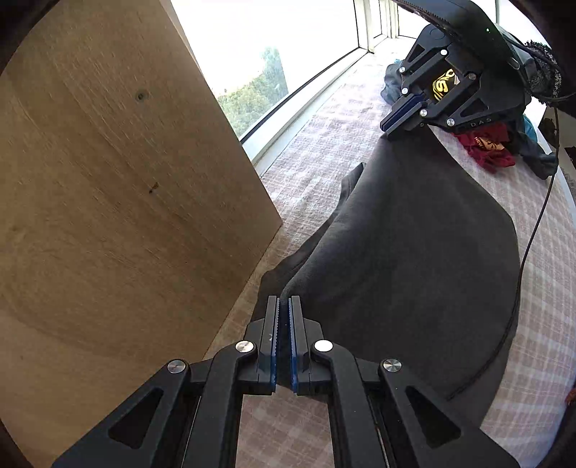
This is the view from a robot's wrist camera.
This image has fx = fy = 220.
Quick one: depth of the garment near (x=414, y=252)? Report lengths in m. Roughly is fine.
0.17 meters

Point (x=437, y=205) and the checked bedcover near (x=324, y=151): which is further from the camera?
the checked bedcover near (x=324, y=151)

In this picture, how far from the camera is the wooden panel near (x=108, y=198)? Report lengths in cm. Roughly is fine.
11 centimeters

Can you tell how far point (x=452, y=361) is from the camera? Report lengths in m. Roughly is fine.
0.12 meters

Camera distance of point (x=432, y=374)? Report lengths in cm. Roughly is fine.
13 centimeters

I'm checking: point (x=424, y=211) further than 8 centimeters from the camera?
yes

